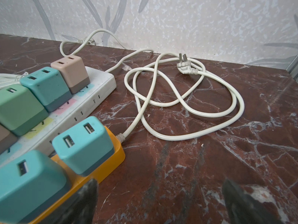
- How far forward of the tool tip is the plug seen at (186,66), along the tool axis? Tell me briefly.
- Something like 25.5 cm.
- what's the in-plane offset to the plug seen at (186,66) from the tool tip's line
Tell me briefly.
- Shift 7.0 cm to the right and 4.3 cm up.
